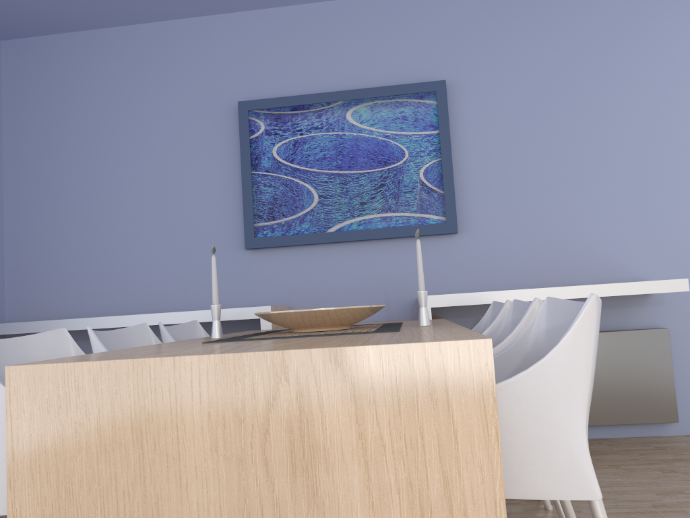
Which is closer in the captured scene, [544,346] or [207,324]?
[544,346]

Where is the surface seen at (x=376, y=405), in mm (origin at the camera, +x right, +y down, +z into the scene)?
(61, 284, 1157)

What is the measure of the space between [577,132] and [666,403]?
5.15ft

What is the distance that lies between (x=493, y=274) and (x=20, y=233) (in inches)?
116

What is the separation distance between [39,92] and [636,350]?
3.94 m

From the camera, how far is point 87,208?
3765 millimetres

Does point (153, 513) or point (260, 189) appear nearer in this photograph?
point (153, 513)

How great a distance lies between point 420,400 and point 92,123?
11.1 feet

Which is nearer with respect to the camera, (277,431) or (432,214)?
(277,431)

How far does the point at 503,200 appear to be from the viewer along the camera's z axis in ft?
11.4

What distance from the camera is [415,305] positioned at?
11.4 ft

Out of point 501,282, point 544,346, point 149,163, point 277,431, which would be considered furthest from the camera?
point 149,163

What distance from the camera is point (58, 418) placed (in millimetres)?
1230

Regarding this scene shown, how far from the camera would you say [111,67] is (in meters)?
3.82

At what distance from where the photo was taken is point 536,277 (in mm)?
3415

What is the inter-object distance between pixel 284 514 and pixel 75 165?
10.7 ft

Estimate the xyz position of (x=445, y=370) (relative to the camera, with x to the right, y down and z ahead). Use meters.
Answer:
(0.19, 0.21, 1.15)

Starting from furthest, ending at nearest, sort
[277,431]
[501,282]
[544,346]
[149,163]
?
[149,163] > [501,282] > [544,346] > [277,431]

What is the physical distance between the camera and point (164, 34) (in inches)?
150

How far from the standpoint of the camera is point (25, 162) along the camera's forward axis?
384 cm

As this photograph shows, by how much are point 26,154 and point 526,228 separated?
3.16 meters

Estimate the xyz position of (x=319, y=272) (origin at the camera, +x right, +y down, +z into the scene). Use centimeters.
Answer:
(-15, 8, 356)

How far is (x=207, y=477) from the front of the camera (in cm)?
118
